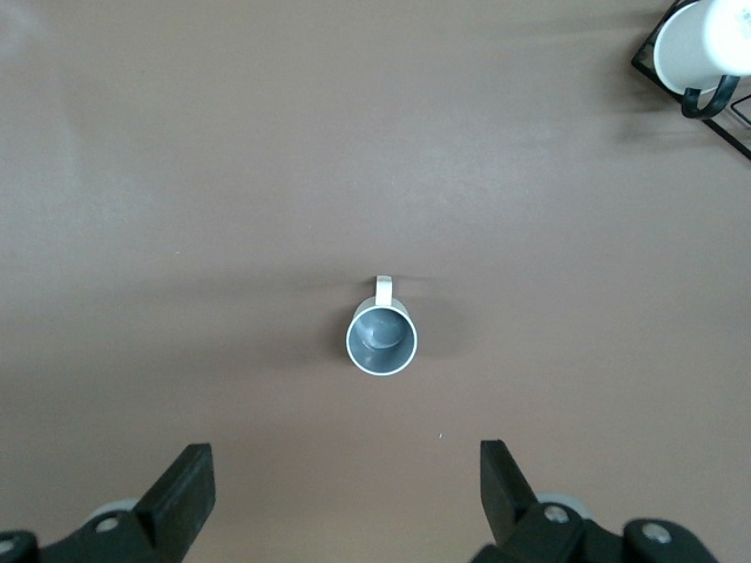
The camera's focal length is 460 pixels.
Prompt: From the wrist camera, does the cup seen at column 381, row 334 show up left or right of the gripper?
Response: Right.

Prompt: Checking: how far is the cup seen at column 381, row 334 from my camera right now in centimeters?
Response: About 60.3 cm.

